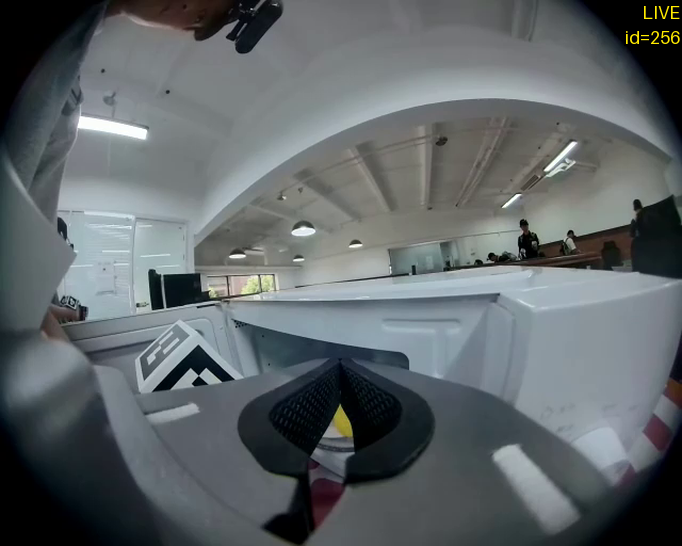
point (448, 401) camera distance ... 0.05 m
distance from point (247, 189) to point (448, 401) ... 2.10 m
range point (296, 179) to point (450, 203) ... 4.62 m
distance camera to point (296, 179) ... 2.93 m
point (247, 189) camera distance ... 1.53 m
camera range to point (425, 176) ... 3.33 m
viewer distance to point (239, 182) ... 1.60 m
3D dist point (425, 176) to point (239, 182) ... 3.94 m
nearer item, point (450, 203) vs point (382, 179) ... point (382, 179)
